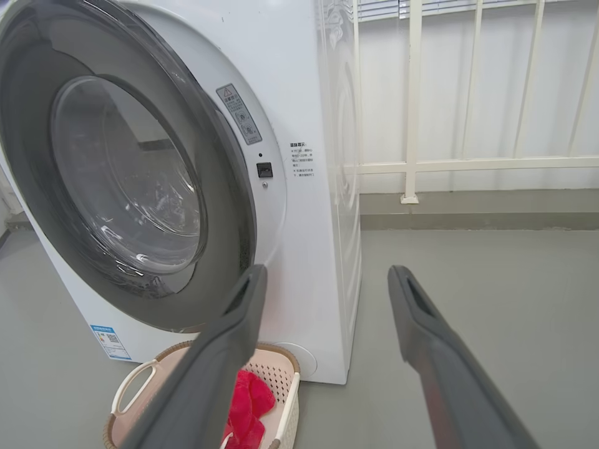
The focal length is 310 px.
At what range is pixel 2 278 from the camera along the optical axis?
1401 mm

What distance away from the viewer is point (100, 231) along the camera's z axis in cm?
60.1

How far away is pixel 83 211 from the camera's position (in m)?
0.59

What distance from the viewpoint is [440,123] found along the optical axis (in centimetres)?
134.2

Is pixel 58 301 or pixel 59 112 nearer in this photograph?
pixel 59 112

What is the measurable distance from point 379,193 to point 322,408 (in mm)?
1133

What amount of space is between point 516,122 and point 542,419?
1.17m

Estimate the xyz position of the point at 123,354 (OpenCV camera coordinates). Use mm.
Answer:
(-446, 329, 763)

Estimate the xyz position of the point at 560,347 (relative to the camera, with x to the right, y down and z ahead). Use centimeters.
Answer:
(61.4, 28.9, 65.3)

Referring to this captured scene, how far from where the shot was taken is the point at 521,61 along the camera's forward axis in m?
1.17

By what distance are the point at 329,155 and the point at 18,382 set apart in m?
1.01

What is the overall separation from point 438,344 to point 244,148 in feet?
1.47

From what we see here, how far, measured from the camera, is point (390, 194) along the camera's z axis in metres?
1.50

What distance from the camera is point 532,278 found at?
2.947 ft

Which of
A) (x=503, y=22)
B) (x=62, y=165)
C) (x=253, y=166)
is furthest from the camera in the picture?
(x=503, y=22)

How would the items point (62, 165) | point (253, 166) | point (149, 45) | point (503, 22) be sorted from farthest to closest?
point (503, 22) → point (62, 165) → point (253, 166) → point (149, 45)

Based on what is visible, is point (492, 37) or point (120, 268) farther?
point (492, 37)

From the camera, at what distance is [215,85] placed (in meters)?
0.45

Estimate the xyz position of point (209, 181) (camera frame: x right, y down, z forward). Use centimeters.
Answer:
(-12.2, -5.7, 42.5)

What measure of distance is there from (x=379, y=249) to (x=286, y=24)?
3.082 ft

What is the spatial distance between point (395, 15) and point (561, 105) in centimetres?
74.5

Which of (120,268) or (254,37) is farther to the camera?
(120,268)

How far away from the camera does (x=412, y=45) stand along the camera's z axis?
116.5cm
